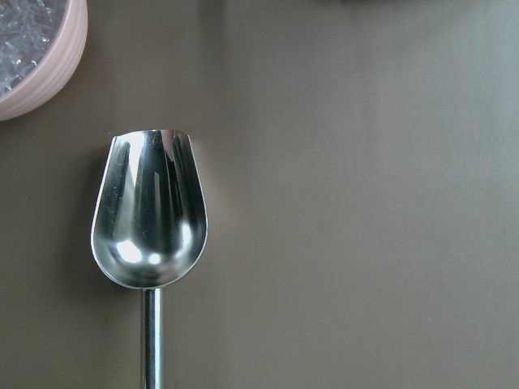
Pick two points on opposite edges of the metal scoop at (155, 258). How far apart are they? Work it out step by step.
Real size ~ 8.6 cm
Edges: (91, 250), (194, 264)
Apparent size = sqrt((194 - 91)**2 + (264 - 250)**2) = 104 px
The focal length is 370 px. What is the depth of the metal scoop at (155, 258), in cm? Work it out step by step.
Depth = focal length * real size / apparent size = 370 * 8.6 / 104 = 30.6 cm
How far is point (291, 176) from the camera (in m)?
0.360
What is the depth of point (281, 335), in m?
0.349
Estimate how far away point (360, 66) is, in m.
0.368
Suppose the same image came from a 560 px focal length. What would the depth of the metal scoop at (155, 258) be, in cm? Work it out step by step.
Depth = focal length * real size / apparent size = 560 * 8.6 / 104 = 46.3 cm
